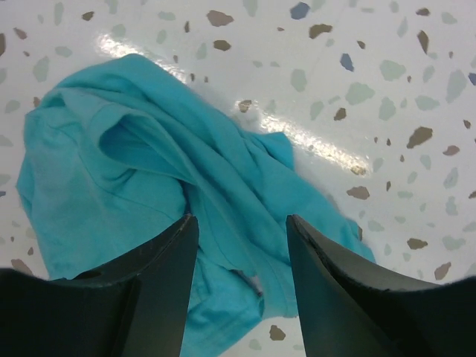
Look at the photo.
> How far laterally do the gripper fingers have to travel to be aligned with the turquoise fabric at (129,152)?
left: 3.1 in
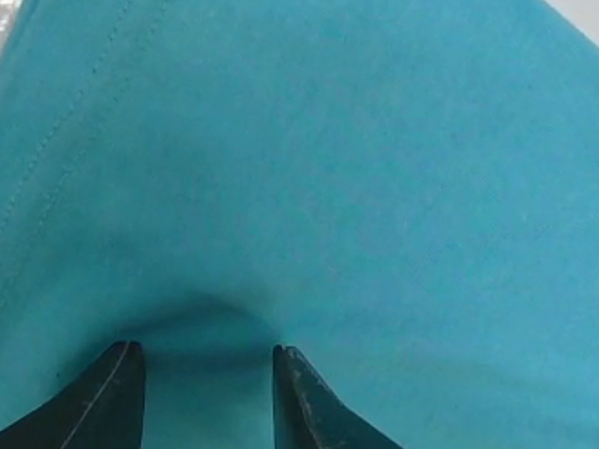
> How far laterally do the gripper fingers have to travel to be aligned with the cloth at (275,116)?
right: 0.6 in
